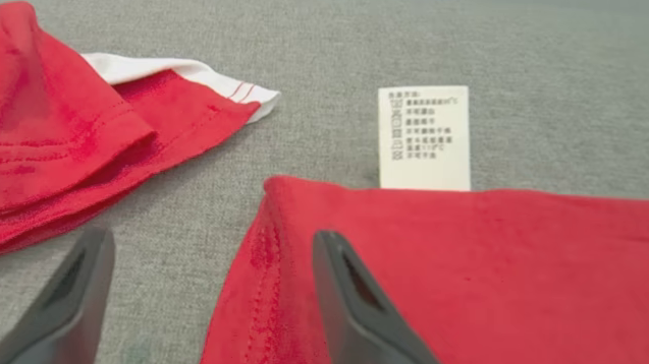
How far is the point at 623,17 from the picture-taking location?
1.038ft

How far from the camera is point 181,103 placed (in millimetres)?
187

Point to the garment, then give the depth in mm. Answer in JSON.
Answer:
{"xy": [565, 327], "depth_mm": 139}

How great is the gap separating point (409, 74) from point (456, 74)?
21 mm

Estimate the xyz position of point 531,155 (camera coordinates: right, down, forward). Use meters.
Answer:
(0.072, -0.009, 0.202)

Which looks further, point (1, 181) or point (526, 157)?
point (526, 157)

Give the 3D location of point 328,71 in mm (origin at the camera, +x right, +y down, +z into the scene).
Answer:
(1, -48, 227)

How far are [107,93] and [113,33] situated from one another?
0.09 meters

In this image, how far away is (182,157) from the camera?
16.1cm

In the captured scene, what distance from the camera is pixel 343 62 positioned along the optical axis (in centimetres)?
23.6

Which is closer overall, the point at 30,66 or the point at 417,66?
the point at 30,66

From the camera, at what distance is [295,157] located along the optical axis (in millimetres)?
182

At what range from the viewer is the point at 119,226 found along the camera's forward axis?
0.15 meters

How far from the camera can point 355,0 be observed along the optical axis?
30.0cm

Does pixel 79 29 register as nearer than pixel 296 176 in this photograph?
No

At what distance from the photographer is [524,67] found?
0.25m

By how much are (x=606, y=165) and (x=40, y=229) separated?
0.640 ft

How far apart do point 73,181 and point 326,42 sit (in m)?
0.15
